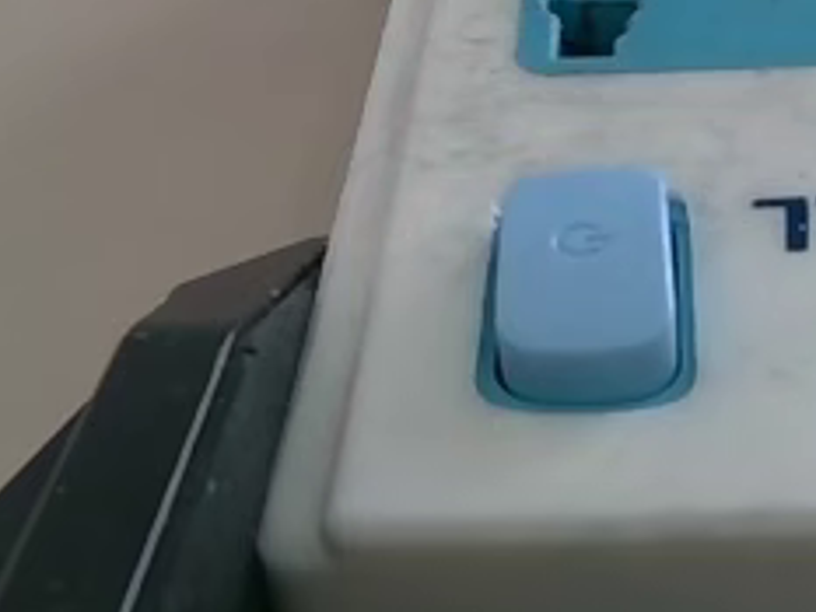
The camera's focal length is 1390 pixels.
Which of the switch or the power strip would throw a shadow covering less area if both stood equally far from a single light?
A: the power strip B: the switch
B
Would the power strip fit inside a box that only just holds the switch?
A: no B: yes
A
If the switch were nudged away from the picture's centre line, which way would it travel, left or right?
A: right B: left
A
Which image direction, left or right, takes a centred tool toward the power strip?
A: left B: right
B
